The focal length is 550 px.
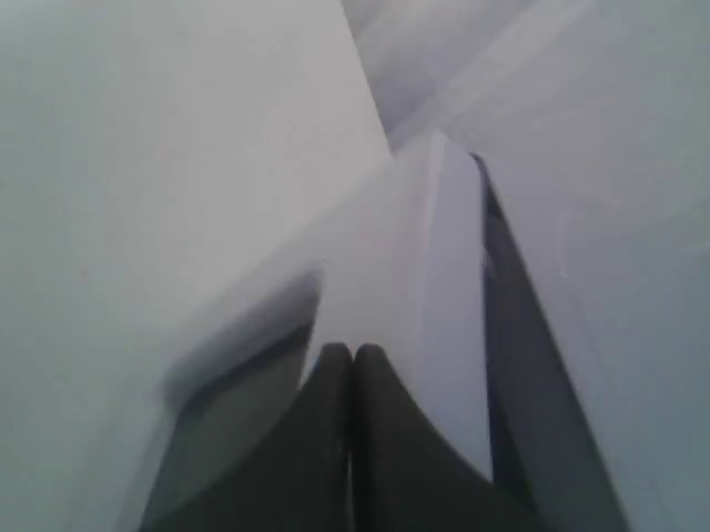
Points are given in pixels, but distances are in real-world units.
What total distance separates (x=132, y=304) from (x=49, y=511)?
0.13m

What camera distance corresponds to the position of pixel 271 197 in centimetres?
50.2

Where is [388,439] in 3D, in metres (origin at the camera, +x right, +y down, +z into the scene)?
(0.005, 0.029, 0.080)

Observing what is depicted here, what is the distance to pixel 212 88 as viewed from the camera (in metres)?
0.53

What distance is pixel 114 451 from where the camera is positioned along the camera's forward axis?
312mm

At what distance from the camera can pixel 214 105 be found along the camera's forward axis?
51.8cm

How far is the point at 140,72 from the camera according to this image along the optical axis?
47.8 cm

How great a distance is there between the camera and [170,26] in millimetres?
535

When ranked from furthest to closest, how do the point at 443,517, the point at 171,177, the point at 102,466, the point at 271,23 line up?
the point at 271,23 → the point at 171,177 → the point at 102,466 → the point at 443,517

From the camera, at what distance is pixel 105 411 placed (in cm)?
32.0

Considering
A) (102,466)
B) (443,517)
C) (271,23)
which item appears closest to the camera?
(443,517)

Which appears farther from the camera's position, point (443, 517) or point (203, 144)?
point (203, 144)

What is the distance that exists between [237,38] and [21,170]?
307mm

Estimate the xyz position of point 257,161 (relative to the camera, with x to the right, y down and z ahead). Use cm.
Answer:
(-9.0, -7.7, 51.7)

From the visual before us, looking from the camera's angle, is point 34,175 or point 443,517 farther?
point 34,175

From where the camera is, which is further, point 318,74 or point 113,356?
point 318,74

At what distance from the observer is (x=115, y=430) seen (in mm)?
318

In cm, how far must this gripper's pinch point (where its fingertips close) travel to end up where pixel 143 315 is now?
28.2

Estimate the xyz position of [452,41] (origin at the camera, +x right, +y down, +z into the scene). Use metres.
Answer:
(0.111, -0.227, 0.622)

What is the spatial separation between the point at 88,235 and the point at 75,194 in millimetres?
33

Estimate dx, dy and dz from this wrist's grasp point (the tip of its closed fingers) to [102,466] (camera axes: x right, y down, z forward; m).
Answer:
(-0.138, 0.092, 0.184)

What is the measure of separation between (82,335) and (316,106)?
0.38 metres

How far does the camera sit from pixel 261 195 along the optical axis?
19.50 inches

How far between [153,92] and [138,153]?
0.247ft

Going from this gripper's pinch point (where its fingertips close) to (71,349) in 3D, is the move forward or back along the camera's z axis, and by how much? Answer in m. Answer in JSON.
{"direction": "forward", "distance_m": 0.206}

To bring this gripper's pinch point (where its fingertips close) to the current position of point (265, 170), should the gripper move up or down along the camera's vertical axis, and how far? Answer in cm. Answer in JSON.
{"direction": "up", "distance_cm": 10.0}

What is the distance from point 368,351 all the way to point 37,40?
0.44 metres
